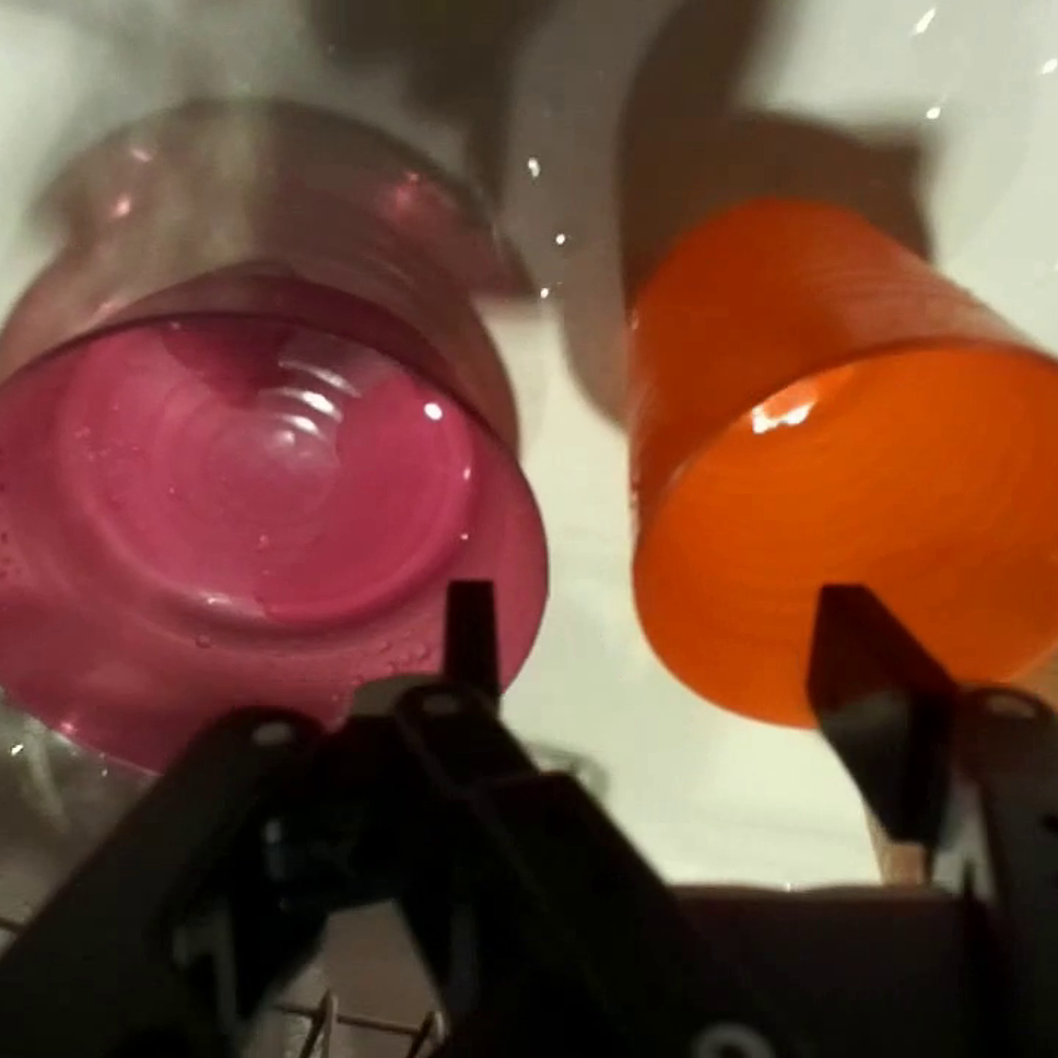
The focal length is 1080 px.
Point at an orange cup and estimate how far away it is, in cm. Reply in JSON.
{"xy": [875, 450], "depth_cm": 22.5}
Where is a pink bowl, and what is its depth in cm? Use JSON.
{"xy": [228, 494], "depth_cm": 25.2}
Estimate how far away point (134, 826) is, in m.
0.101
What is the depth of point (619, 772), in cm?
31.1
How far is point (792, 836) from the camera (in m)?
0.328
